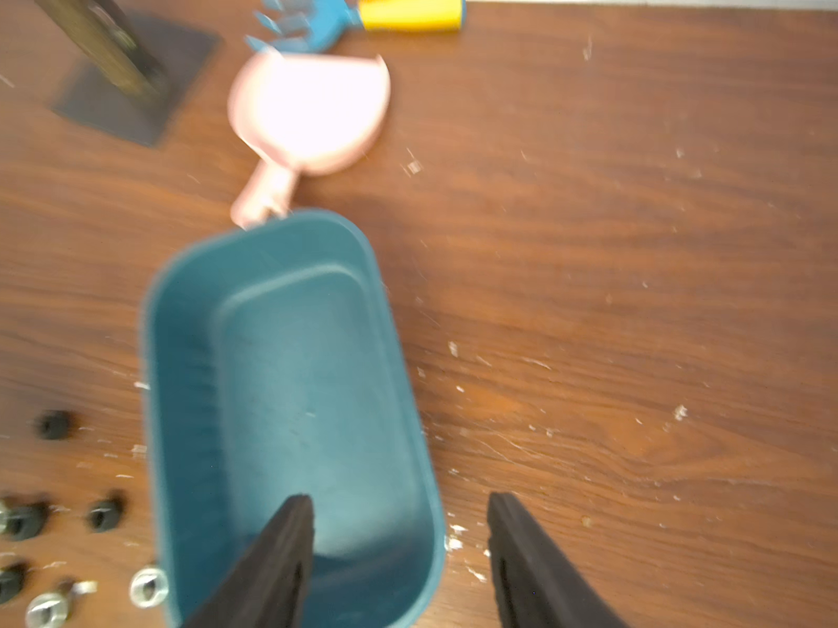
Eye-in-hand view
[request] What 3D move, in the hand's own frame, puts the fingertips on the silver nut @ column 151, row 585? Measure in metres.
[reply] About 0.183 metres to the left, 0.198 metres down and 0.089 metres forward.
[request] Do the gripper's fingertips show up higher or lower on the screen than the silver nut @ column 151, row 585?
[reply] In the frame, the gripper's fingertips appear higher than the silver nut @ column 151, row 585.
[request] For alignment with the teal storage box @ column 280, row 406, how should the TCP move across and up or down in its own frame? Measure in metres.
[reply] The sideways and vertical offset from the gripper's axis to the teal storage box @ column 280, row 406 is 0.094 metres to the left and 0.104 metres down.
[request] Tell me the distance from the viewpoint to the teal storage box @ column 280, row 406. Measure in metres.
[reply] The camera is 0.291 metres from the teal storage box.
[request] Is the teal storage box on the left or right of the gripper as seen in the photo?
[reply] The answer is left.
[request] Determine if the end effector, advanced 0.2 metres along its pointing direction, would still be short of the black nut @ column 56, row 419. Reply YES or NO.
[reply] NO
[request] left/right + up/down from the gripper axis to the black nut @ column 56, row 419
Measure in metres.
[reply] In the gripper's own frame, pointing the fingers straight at the black nut @ column 56, row 419 calls for a shift of 0.289 metres to the left and 0.120 metres down.
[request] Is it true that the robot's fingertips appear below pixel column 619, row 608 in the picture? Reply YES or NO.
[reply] NO.
